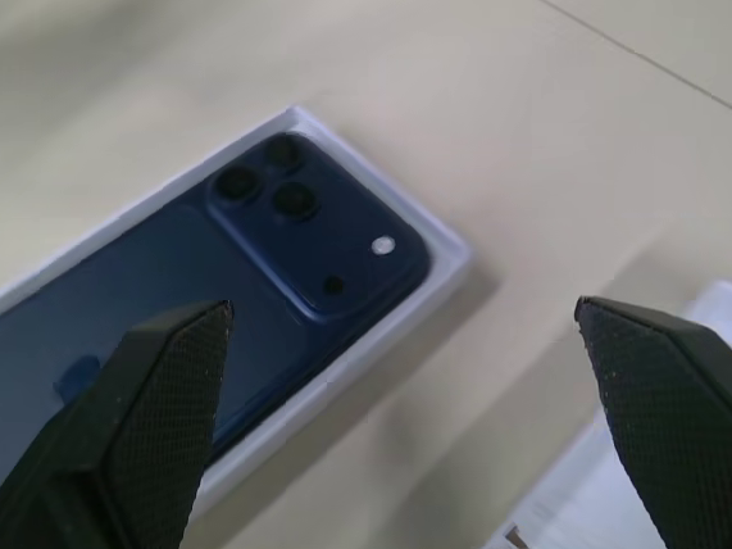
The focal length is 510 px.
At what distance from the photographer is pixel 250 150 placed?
0.613ft

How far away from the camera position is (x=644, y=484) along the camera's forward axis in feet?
0.259

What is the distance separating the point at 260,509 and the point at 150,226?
101 mm

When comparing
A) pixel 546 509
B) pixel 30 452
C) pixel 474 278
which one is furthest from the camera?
pixel 474 278

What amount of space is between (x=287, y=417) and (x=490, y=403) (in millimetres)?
61

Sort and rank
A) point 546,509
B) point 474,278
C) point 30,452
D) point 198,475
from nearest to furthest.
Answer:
point 30,452 → point 198,475 → point 546,509 → point 474,278

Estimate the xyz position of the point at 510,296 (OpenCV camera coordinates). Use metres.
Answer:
(0.048, 0.007, 0.168)

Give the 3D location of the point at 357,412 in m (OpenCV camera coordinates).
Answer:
(-0.003, 0.042, 0.154)

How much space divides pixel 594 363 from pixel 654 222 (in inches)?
4.22

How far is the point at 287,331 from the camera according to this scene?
15.3 cm

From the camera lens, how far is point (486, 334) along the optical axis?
0.163 meters

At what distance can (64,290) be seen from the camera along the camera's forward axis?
0.164m

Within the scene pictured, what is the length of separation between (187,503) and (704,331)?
0.082m

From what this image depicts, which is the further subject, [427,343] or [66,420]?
[427,343]

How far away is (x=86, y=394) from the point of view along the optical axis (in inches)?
2.51

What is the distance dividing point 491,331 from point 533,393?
0.023 meters

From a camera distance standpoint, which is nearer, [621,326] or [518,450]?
[621,326]

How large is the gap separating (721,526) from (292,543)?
0.354 feet

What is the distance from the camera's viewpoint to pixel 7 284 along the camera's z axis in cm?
16.8

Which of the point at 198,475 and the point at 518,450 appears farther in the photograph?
the point at 518,450

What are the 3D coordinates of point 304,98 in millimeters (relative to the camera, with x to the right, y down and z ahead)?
(-27, -76, 218)

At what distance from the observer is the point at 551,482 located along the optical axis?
0.456 feet

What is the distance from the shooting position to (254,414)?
0.141m
